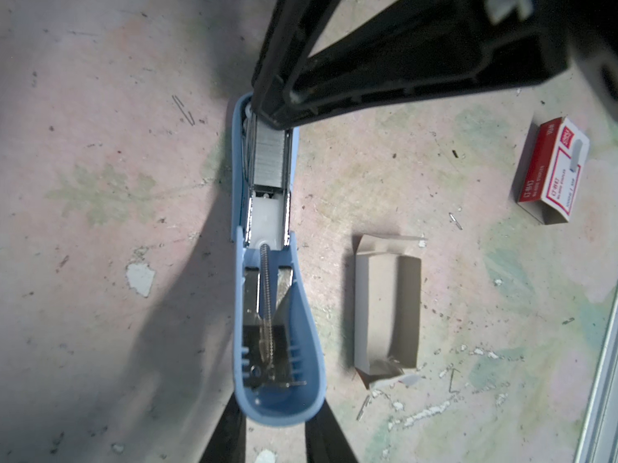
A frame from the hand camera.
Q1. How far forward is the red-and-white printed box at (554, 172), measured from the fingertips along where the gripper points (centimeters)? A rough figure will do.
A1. 10 cm

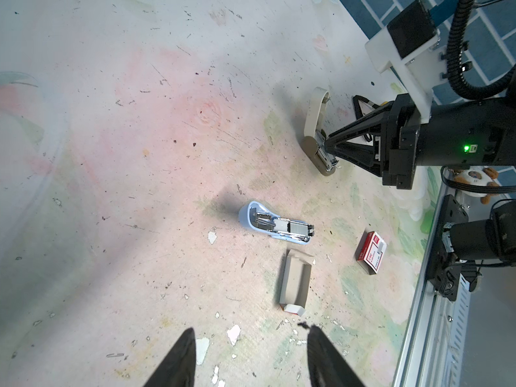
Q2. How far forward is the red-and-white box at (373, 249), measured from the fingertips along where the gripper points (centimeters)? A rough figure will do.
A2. 19 cm

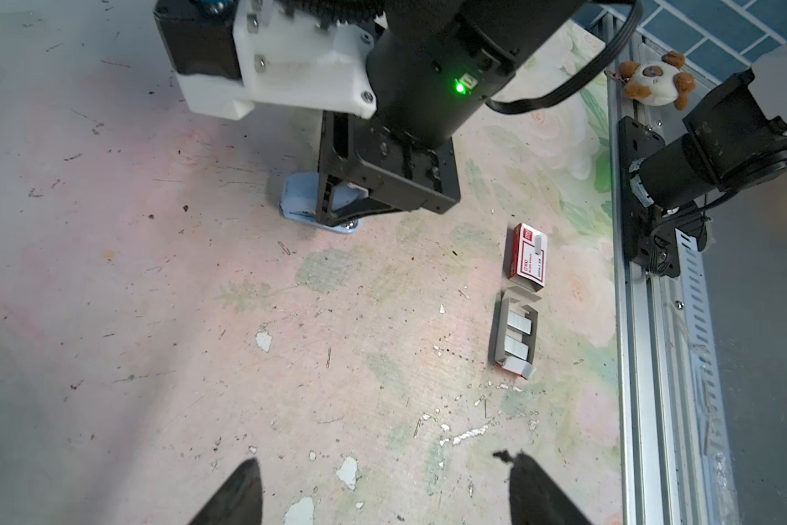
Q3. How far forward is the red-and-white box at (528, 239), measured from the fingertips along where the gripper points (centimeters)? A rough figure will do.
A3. 25 cm

